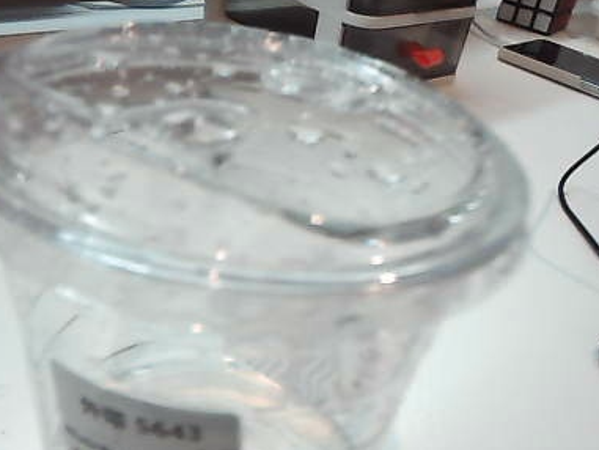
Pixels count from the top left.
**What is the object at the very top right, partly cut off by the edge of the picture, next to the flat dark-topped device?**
It looks like a Rubik's-style puzzle cube.

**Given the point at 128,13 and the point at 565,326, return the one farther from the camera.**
point at 128,13

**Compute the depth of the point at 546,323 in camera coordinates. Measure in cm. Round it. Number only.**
30

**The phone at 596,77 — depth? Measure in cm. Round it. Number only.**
59

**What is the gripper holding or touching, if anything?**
No gripper is visible, so can't tell

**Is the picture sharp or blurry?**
The picture is blurry, especially up close.

